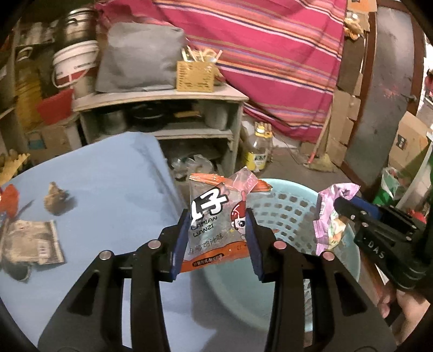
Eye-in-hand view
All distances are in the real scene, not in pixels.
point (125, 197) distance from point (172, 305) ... 7 in
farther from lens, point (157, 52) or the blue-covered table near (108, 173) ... point (157, 52)
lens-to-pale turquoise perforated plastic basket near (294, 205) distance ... 12 in
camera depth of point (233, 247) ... 4 in
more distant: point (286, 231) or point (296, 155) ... point (296, 155)
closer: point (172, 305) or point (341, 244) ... point (172, 305)
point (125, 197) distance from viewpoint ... 10 in
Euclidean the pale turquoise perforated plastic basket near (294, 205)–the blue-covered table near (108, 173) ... 15 in
